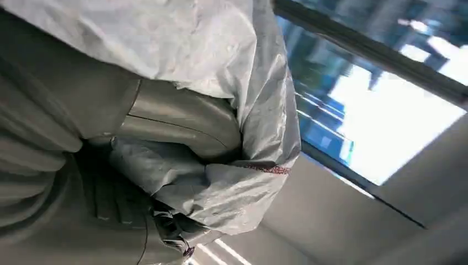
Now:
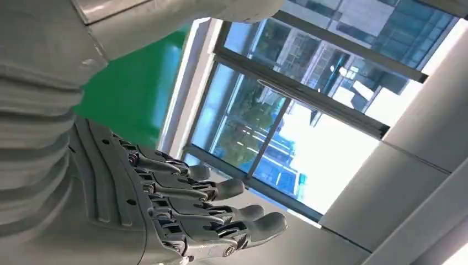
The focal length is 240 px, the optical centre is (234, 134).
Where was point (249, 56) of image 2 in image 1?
[307, 5]
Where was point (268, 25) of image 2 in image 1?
out of view
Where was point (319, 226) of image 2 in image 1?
[372, 196]
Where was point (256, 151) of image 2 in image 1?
[306, 114]
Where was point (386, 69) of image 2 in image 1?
out of view
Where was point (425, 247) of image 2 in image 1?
out of view
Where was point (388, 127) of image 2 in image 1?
out of view
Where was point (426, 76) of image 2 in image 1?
out of view
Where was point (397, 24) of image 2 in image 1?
out of view
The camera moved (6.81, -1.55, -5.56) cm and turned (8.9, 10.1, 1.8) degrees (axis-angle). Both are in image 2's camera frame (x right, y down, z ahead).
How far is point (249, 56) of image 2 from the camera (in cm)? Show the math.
Same point in image 1: (307, 5)
Lens distortion: small
Without the rotation = (307, 5) rotated by (-8.9, -10.1, -1.8) degrees = (256, 52)
Shift in x = 256 - 249 = 7 px, too small to triangulate
Depth by eye ≈ 274.0 cm
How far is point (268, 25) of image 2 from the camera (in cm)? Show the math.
Same point in image 1: out of view, so can't triangulate
Depth by eye ≈ 258.1 cm
